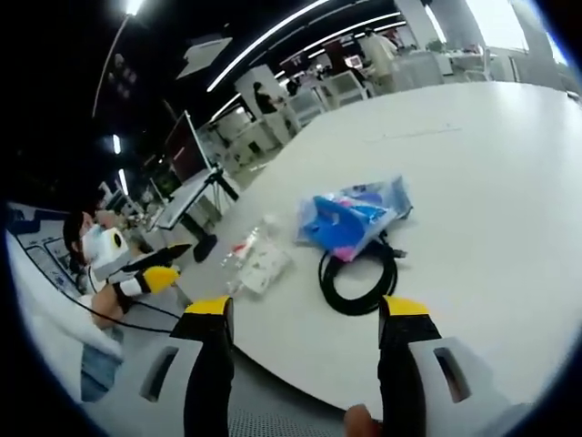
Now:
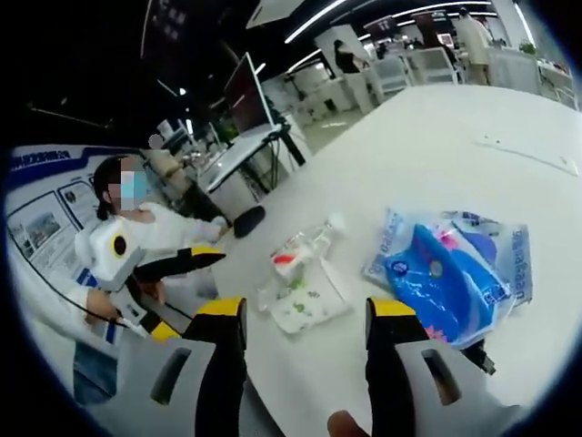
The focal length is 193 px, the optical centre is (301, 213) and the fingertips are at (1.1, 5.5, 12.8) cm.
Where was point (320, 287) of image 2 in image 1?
[267, 249]
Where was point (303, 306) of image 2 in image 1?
[258, 264]
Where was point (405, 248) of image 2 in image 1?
[314, 216]
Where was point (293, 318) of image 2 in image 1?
[254, 275]
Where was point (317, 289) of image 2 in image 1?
[265, 250]
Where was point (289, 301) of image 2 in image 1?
[249, 265]
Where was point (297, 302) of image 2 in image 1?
[254, 263]
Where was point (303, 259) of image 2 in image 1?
[251, 244]
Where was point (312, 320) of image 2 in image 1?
[268, 274]
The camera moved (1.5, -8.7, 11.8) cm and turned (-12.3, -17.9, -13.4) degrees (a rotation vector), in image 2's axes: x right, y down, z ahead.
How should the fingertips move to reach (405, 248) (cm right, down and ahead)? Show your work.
Match in image 1: (314, 216)
Lens distortion: too large to triangulate
Depth by eye: about 21.1 cm
Right of the camera: about 12.8 cm
Down from the camera: about 4.4 cm
From the fingertips = (right, down, depth) - fingertips = (12.8, 4.4, 21.1) - (1.1, 5.5, 12.8) = (11.7, -1.1, 8.3) cm
Would closing now pinch that exact spot? no
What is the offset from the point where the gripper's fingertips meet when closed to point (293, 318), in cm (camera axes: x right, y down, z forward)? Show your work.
Match in image 1: (254, 275)
Lens distortion: too large to triangulate
Depth by eye: about 18.3 cm
Right of the camera: about -0.9 cm
Down from the camera: about 11.2 cm
From the fingertips = (right, down, depth) - fingertips = (-0.9, 11.2, 18.3) - (1.1, 5.5, 12.8) = (-2.0, 5.7, 5.5) cm
Would closing now pinch that exact spot? no
